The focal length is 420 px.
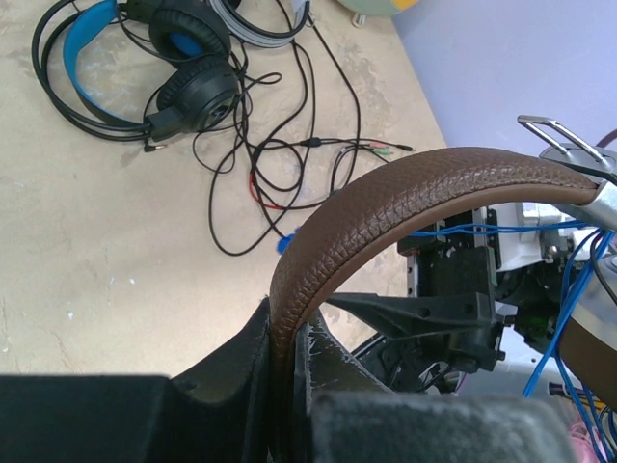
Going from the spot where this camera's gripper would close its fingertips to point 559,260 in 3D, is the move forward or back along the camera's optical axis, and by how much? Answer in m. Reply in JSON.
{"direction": "forward", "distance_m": 0.159}

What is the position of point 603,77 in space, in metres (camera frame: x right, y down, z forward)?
(0.439, -0.228, 0.603)

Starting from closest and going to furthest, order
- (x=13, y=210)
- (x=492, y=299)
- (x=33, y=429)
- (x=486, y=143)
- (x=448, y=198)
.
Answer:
1. (x=33, y=429)
2. (x=448, y=198)
3. (x=492, y=299)
4. (x=13, y=210)
5. (x=486, y=143)

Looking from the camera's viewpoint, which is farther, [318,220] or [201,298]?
[201,298]

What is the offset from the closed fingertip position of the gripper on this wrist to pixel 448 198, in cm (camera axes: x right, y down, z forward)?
(3.9, -3.4, -5.0)

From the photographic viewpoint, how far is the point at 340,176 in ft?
2.194

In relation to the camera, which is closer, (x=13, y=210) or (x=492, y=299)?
(x=492, y=299)

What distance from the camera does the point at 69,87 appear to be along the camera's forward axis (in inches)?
19.36

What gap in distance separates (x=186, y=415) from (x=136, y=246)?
497mm

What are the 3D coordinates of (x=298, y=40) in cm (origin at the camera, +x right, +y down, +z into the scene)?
(-1.6, -31.2, 67.6)

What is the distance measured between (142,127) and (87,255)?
157mm

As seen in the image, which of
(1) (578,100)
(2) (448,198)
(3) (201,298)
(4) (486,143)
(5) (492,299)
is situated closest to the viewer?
(2) (448,198)

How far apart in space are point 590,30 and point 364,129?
1.175ft

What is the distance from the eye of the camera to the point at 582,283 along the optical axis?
0.492 feet

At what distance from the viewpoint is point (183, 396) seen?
0.040m

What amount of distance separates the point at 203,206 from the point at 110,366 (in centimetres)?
21.8

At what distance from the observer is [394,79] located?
77.4 cm

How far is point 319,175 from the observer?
25.55 inches

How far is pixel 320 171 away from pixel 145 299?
1.034 feet

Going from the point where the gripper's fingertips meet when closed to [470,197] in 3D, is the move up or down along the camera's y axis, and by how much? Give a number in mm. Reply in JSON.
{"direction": "up", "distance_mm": 35}

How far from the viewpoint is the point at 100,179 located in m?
0.492

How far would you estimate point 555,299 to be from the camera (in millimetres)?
344

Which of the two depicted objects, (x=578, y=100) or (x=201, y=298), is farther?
(x=578, y=100)

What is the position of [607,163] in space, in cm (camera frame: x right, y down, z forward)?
(8.0, -1.8, 10.8)

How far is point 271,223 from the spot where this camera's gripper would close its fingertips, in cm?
44.8

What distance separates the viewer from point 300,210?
2.033 ft

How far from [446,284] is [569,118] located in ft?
1.657
